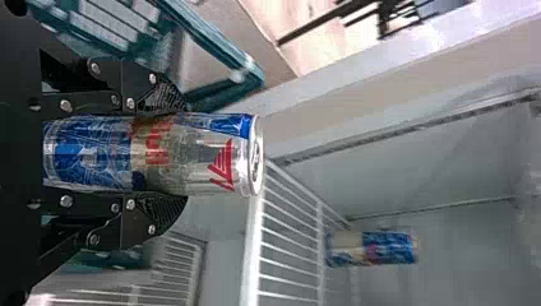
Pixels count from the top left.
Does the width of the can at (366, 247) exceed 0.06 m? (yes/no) no
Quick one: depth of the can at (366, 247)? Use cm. 40.2 cm
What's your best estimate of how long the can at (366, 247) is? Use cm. 12.9 cm
